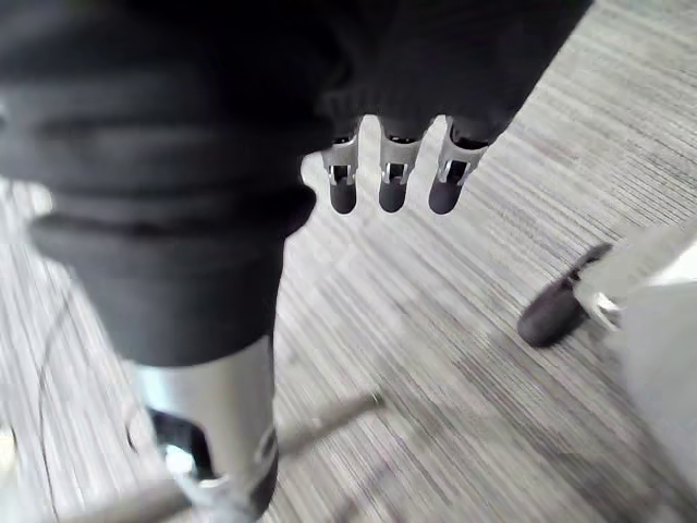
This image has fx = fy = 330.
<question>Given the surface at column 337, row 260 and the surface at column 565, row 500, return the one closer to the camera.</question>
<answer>The closer one is the surface at column 565, row 500.</answer>
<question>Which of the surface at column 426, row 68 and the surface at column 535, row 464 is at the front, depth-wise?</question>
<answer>The nearer one is the surface at column 426, row 68.</answer>
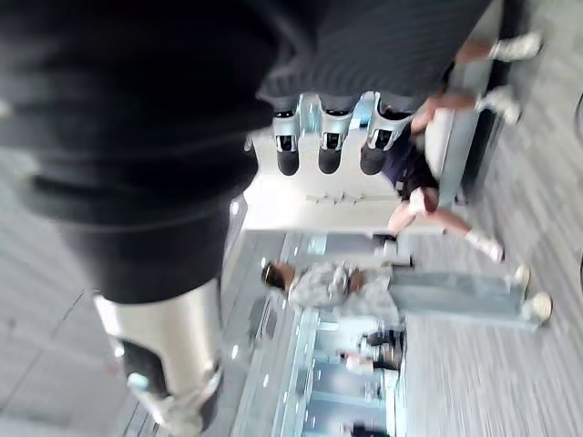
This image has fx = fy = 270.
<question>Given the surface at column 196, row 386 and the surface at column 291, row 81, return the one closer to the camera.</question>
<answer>The closer one is the surface at column 291, row 81.</answer>
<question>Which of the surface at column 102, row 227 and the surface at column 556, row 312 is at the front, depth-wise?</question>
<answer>The nearer one is the surface at column 102, row 227.</answer>
